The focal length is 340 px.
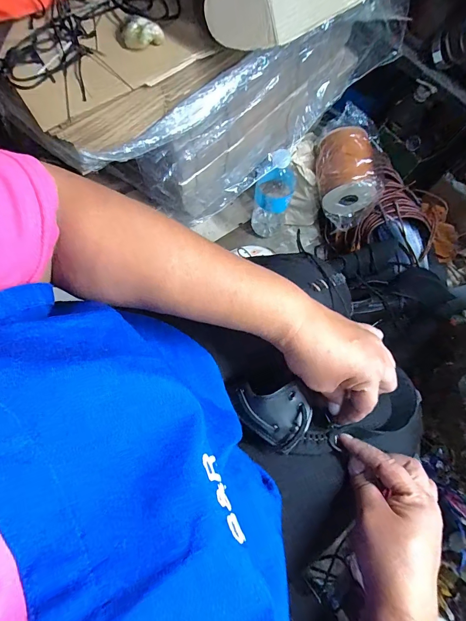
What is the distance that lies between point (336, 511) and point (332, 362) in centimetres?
14.6

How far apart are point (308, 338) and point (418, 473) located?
0.167 m

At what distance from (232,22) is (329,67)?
0.306 m

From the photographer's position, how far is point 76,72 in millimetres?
353

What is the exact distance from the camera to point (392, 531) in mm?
253

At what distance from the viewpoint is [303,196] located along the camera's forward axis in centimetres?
75.7

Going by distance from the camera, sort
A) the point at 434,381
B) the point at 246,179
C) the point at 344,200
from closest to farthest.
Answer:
1. the point at 434,381
2. the point at 246,179
3. the point at 344,200

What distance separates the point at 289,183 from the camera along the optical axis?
2.221 feet

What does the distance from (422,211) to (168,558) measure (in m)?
0.799

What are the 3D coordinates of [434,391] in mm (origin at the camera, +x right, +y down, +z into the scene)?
(303, 122, 505)

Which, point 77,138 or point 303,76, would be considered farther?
point 303,76

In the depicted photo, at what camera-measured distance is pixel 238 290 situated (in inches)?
9.84

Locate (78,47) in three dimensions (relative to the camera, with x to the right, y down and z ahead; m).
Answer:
(-0.164, -0.279, 0.357)

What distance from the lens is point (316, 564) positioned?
0.670 metres

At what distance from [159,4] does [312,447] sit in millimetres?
494

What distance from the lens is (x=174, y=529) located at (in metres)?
0.145

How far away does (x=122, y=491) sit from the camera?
154mm

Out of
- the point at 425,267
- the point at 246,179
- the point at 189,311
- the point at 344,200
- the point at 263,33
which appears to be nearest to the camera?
the point at 189,311

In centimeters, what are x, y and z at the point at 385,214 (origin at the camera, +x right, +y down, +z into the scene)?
(33.0, -20.8, 72.7)

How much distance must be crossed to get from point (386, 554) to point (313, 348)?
157 millimetres

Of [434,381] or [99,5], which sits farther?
[434,381]

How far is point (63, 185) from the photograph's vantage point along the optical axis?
225 mm

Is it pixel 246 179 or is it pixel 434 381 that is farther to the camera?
pixel 246 179
